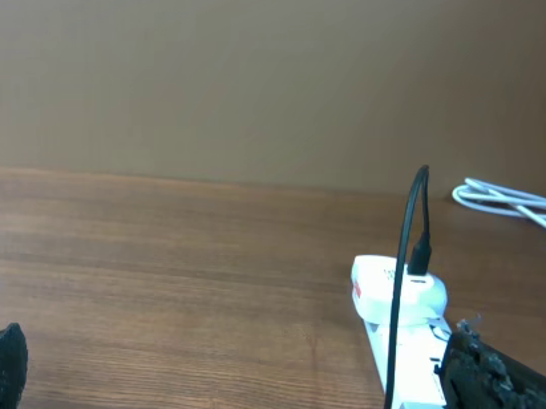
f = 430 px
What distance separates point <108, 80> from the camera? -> About 56.8 centimeters.
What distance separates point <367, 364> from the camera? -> About 35.0 centimeters.
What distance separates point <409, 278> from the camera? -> About 36.0 centimeters.
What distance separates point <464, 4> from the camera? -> About 55.3 centimeters.
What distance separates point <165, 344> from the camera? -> About 34.2 centimeters.
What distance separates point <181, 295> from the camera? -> About 39.9 centimeters.
